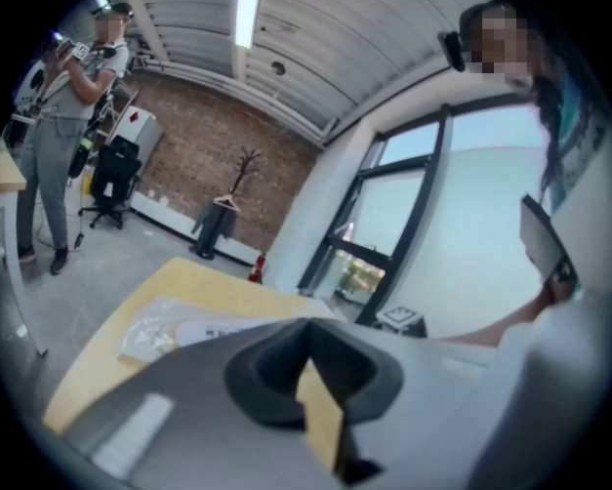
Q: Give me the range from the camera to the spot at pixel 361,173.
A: Around 1485 mm.
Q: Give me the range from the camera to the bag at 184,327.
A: Around 183 mm.
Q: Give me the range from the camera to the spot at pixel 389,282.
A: Around 736 mm.
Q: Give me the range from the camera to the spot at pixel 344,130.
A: Around 1908 mm.
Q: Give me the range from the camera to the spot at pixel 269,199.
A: Around 2370 mm.
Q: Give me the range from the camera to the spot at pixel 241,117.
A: Around 1875 mm.
